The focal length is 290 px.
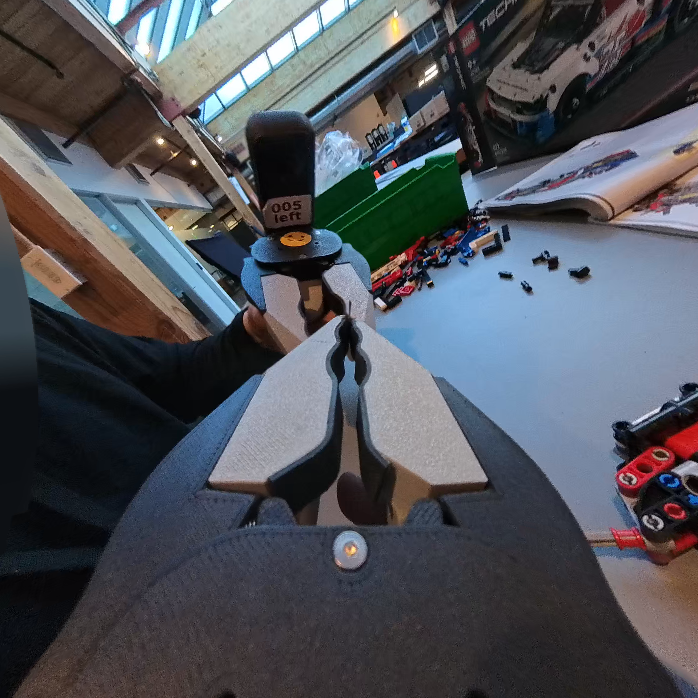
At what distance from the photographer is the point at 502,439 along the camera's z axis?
7.5 centimetres

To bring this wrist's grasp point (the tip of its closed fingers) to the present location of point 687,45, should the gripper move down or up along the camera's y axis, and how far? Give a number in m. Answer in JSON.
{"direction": "up", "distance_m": 0.349}

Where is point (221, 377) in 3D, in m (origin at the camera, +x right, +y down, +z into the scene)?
(-0.176, 0.039, 0.402)

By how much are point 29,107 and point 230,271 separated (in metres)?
4.362

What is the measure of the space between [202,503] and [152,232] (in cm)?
543.4

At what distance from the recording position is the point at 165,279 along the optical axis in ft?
13.987

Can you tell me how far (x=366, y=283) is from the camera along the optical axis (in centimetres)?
21.1

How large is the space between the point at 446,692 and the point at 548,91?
2.438 feet

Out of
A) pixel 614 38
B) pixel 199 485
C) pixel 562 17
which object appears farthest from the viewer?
pixel 562 17

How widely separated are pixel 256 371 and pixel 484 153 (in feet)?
2.310

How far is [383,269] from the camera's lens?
0.517m

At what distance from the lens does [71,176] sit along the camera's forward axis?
3.278 metres

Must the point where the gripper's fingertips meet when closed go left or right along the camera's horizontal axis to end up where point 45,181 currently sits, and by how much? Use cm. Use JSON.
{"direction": "left", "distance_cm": 80.7}

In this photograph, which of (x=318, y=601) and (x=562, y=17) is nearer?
(x=318, y=601)

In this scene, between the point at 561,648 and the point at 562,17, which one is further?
the point at 562,17

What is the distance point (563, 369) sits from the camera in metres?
0.198

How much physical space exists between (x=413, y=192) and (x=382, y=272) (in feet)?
0.492

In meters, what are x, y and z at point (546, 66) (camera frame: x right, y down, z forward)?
(0.322, -0.461, 0.479)

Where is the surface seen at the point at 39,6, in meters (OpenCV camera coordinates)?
(-2.708, -2.994, 2.559)

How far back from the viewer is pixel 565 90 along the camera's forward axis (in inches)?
18.81

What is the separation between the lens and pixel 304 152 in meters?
0.199

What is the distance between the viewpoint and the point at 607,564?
12.1cm

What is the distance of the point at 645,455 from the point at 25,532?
0.327 metres

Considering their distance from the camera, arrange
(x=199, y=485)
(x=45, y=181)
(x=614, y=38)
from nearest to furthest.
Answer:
(x=199, y=485)
(x=614, y=38)
(x=45, y=181)

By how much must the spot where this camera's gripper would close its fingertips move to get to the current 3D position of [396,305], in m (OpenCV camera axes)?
(0.069, -0.049, 0.266)

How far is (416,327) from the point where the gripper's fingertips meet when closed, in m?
0.207

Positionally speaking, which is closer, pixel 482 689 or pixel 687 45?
pixel 482 689
